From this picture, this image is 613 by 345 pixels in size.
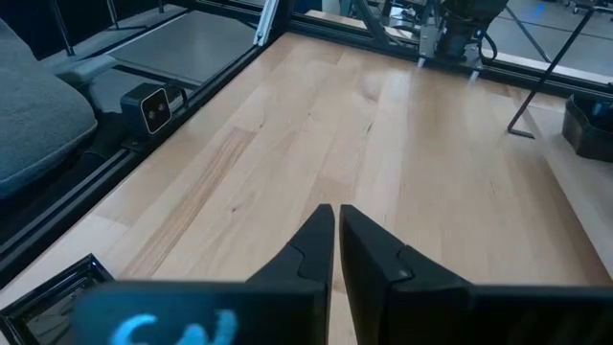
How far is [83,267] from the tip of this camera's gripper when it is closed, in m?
0.238

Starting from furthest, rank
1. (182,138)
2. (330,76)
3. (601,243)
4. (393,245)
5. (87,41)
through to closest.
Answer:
(87,41), (330,76), (182,138), (601,243), (393,245)

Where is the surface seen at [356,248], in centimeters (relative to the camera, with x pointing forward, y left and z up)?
(8.4, -1.4, -2.1)

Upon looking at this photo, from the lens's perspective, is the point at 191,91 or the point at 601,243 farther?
the point at 191,91

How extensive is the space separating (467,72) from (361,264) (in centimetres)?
67.3

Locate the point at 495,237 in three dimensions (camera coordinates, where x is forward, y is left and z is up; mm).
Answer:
(338, -210, -73)

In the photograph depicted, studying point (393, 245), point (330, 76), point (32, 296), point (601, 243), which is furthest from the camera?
point (330, 76)

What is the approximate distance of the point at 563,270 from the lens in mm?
315

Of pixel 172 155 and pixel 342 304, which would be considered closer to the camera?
pixel 342 304

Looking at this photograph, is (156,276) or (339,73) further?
(339,73)

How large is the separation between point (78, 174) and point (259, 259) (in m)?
0.211

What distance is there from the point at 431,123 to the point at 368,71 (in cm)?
17.4

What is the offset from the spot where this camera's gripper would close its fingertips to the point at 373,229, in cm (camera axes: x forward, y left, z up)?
(-2.6, -0.8, 0.3)

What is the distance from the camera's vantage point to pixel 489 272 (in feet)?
1.005

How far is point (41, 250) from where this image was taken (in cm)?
26.1

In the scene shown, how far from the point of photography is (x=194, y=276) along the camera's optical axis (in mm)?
268

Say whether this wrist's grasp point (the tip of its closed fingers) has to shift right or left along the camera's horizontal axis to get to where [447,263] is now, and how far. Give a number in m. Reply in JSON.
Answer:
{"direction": "right", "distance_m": 0.133}

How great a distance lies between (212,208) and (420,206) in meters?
0.233

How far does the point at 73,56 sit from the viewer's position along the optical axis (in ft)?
6.805

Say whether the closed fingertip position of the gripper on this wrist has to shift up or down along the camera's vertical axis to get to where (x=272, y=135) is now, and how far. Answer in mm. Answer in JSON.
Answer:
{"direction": "up", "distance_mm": 66}

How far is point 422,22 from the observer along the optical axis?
668 mm

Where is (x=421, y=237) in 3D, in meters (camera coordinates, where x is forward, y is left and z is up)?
(0.329, -0.125, -0.070)

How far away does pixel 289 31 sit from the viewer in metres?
0.691

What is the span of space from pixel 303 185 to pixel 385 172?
11.0 centimetres

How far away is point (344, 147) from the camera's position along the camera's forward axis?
0.420 meters

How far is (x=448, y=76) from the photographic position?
622 mm

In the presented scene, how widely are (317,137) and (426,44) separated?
0.392 metres
